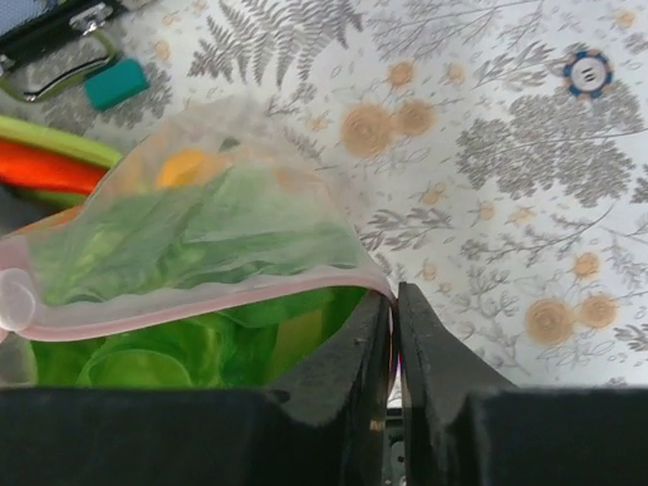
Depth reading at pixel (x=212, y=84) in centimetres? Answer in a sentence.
The camera is separated from pixel (x=212, y=84) by 48.3 cm.
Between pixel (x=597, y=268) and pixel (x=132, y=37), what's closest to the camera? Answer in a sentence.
Of the two, pixel (x=597, y=268) and pixel (x=132, y=37), the one nearest the camera is pixel (x=597, y=268).
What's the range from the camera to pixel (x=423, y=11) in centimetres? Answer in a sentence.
From the lens, pixel (x=423, y=11) is about 44.4 cm away.
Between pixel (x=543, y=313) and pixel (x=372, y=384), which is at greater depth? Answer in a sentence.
Of the pair pixel (x=543, y=313) and pixel (x=372, y=384), the one farther out is pixel (x=543, y=313).
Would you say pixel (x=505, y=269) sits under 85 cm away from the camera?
yes
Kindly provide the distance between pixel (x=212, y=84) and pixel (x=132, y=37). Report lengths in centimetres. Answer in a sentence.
The real-world distance between pixel (x=212, y=84) and pixel (x=132, y=37) is approximately 8.5 cm.
